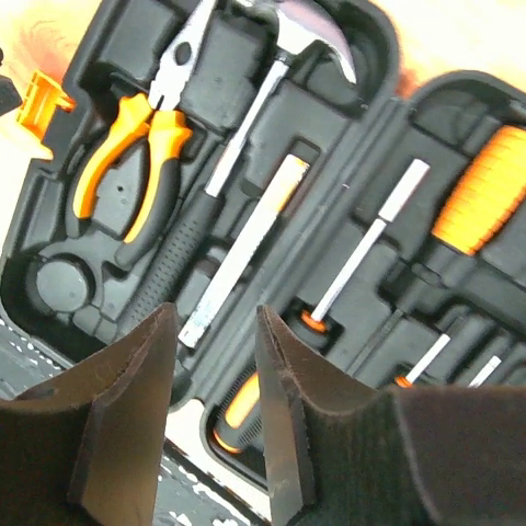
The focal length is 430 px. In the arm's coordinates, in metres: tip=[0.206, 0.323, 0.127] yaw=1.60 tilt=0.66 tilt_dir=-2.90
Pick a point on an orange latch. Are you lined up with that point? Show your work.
Orange latch: pixel (41, 98)
Spot straight below the gripper: (247, 260)
Error right in the picture ~ -0.127 m
Error up in the picture ~ 0.091 m
Picture right, in the arm's axes = (cos(yaw), sin(yaw)) = (cos(1.60), sin(1.60)) = (-0.029, 1.000)
Picture up, in the arm's axes = (-sin(yaw), cos(yaw)) = (-1.000, -0.029)
Move = error right * picture right + error up * picture up = -0.127 * (-0.029, 1.000) + 0.091 * (-1.000, -0.029) = (-0.087, -0.130) m
New position = tip + move = (0.206, 0.323) + (-0.087, -0.130) = (0.119, 0.193) m
Distance to move = sqrt((-0.087)**2 + (-0.130)**2) = 0.156 m
Lined up (within 0.02 m)? 0.156 >= 0.02, so no
